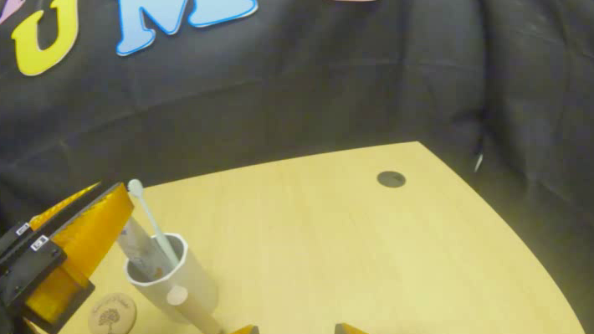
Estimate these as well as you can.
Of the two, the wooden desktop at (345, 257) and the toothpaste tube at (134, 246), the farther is the wooden desktop.
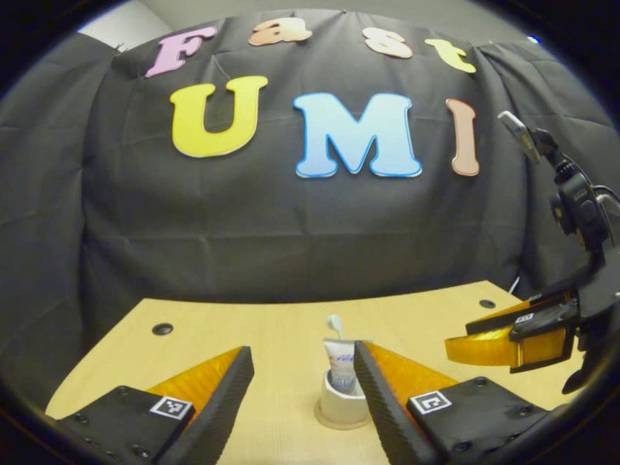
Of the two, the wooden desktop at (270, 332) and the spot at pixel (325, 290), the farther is the spot at pixel (325, 290).
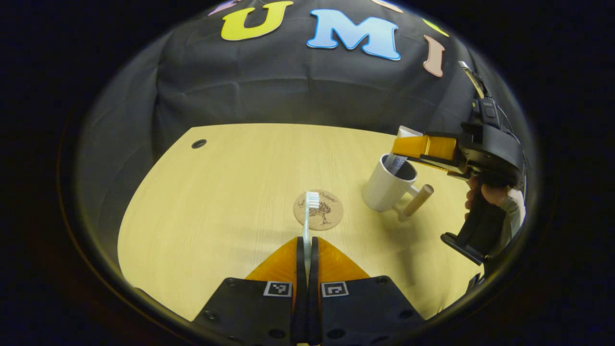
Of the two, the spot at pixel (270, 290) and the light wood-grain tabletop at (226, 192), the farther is the light wood-grain tabletop at (226, 192).
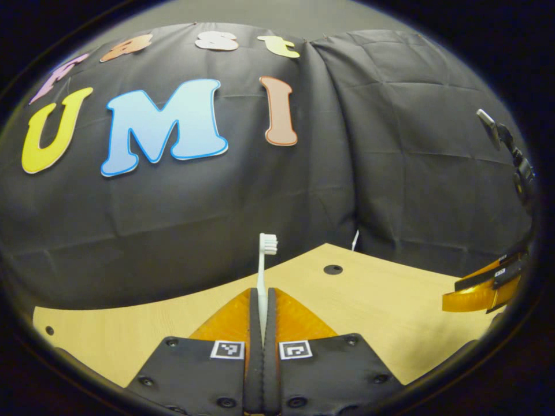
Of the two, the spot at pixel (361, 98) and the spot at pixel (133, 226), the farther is the spot at pixel (361, 98).
